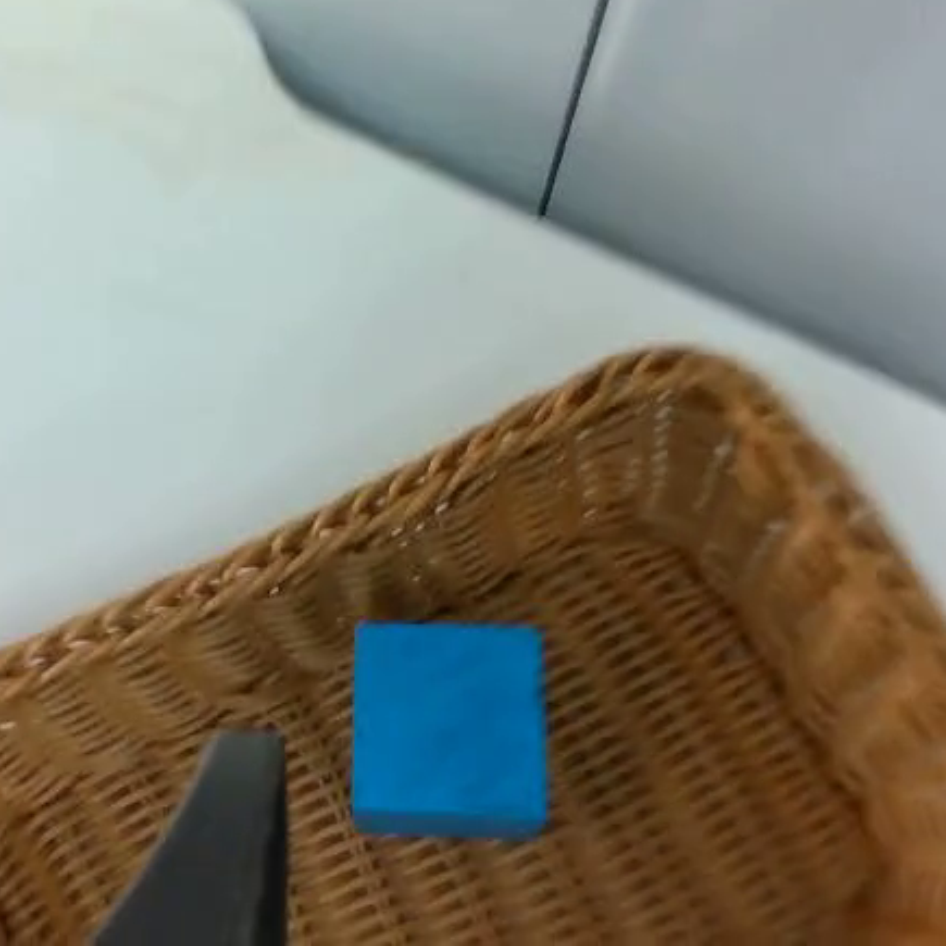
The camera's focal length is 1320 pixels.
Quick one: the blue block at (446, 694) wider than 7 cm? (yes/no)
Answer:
no
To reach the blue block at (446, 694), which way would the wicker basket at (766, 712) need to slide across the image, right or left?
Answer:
left
